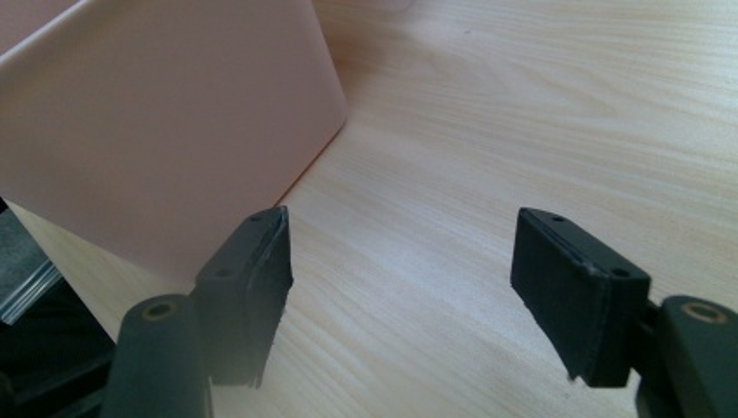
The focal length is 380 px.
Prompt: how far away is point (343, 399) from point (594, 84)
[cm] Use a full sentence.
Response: Point (343, 399) lies at a distance from point (594, 84) of about 20.3 centimetres.

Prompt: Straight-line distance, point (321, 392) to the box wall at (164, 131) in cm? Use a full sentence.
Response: The box wall at (164, 131) lies at a distance from point (321, 392) of about 12.4 centimetres.

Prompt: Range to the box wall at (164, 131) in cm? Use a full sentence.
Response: The depth at the box wall at (164, 131) is 14.7 centimetres.

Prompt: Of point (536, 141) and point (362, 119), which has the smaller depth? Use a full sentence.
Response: In the comparison between point (536, 141) and point (362, 119), the closer to the camera is point (536, 141).

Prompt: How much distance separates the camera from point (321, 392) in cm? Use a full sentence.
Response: By my estimate, point (321, 392) is 15.9 centimetres from the camera.

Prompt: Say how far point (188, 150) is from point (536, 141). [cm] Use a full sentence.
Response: Point (188, 150) and point (536, 141) sit about 16.7 centimetres from each other.

